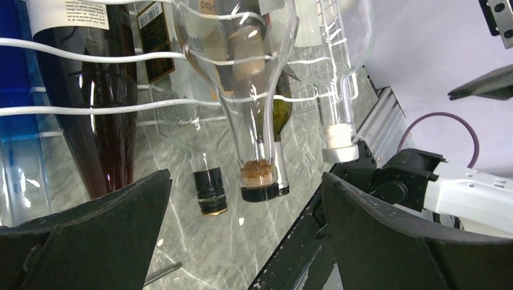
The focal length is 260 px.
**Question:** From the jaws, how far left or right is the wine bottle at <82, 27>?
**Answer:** left 0.127 m

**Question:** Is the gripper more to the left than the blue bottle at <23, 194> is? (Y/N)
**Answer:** N

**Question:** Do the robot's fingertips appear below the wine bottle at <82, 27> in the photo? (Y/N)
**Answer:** Y

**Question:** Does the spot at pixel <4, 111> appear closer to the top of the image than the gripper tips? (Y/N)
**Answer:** Y

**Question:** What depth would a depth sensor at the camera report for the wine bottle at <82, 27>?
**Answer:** 0.197 m

